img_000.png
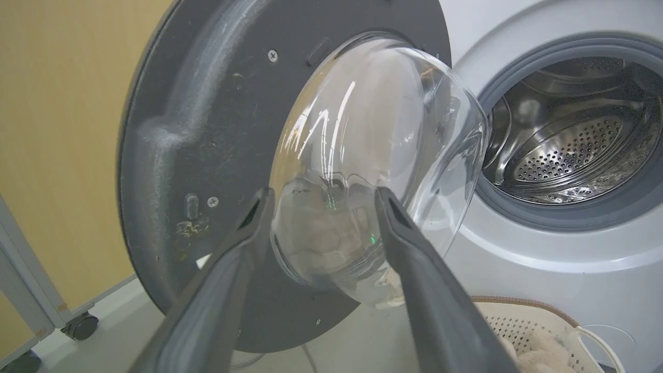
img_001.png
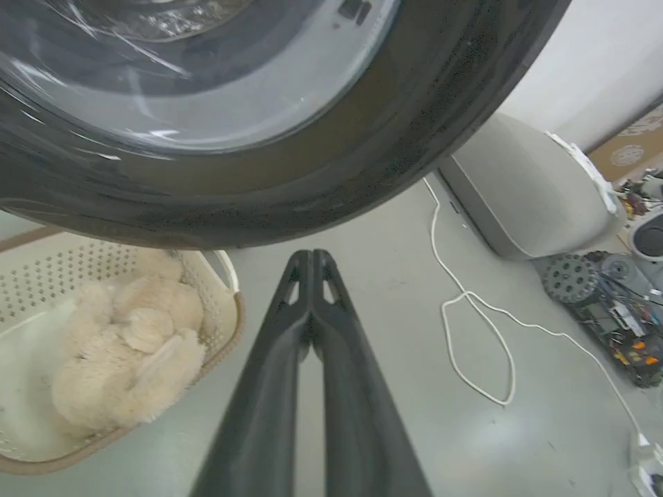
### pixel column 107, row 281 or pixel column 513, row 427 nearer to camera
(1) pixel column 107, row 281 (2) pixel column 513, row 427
1

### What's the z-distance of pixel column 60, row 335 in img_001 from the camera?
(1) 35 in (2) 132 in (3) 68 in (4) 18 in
4

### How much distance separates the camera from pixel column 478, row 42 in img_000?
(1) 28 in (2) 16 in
2

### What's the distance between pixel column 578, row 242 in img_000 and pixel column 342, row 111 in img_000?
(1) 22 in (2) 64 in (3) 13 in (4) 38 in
1

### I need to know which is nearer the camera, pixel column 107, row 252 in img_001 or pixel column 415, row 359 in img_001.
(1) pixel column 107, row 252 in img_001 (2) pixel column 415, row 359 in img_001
1

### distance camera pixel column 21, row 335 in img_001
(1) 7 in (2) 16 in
2

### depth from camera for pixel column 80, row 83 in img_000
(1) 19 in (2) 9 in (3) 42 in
1

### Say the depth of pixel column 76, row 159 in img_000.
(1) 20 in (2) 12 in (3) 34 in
1

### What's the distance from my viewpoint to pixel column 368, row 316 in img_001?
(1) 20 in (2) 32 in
2

